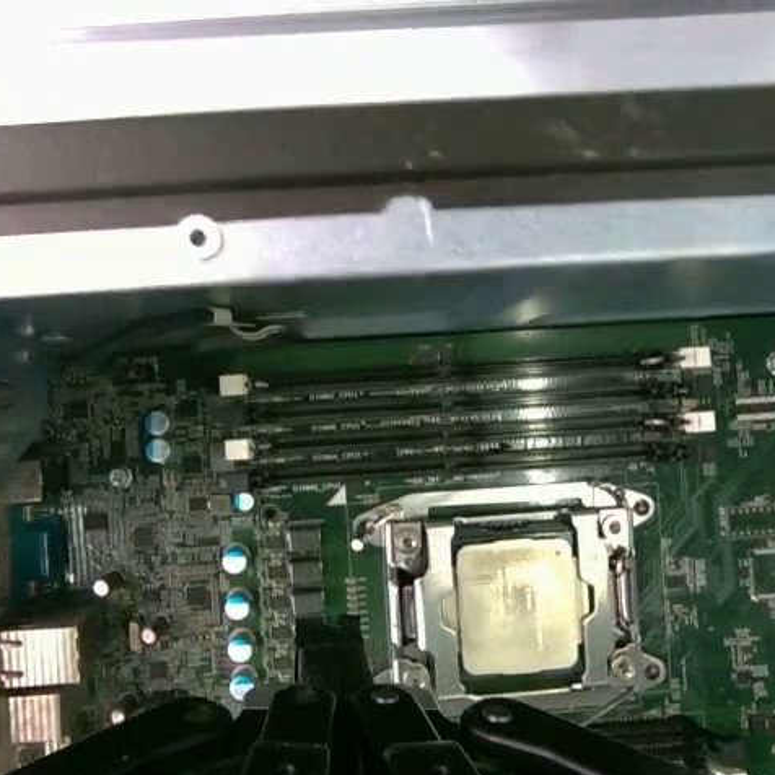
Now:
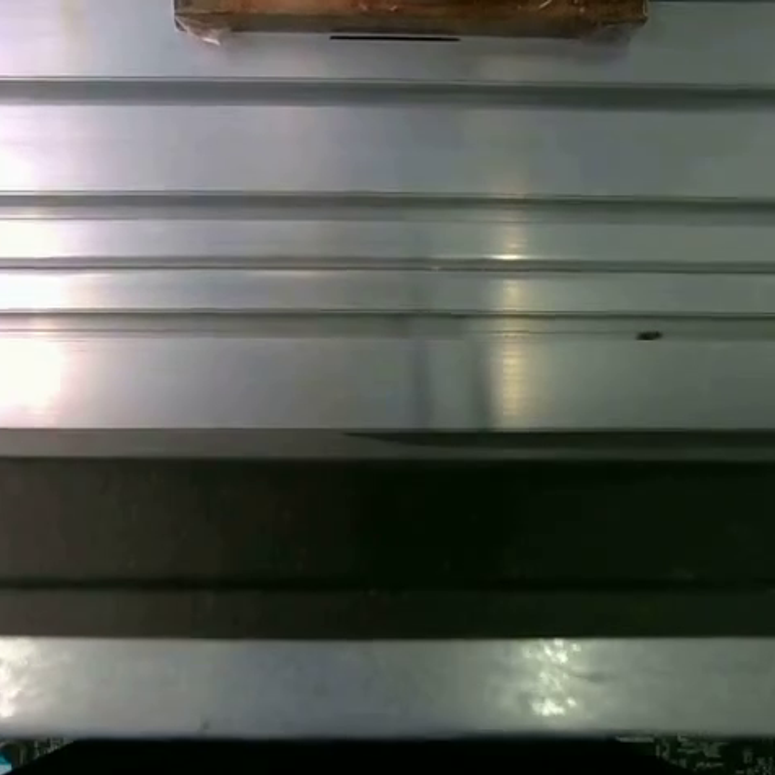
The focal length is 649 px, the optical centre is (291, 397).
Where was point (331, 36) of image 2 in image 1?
out of view
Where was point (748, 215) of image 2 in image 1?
out of view
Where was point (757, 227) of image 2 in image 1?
out of view
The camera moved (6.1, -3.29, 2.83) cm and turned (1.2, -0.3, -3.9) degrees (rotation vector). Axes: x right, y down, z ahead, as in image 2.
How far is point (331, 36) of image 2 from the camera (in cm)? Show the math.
In image 1: out of view, so can't triangulate
Estimated depth: about 21.8 cm
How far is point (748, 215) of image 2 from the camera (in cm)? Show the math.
In image 1: out of view, so can't triangulate
Estimated depth: about 22.5 cm
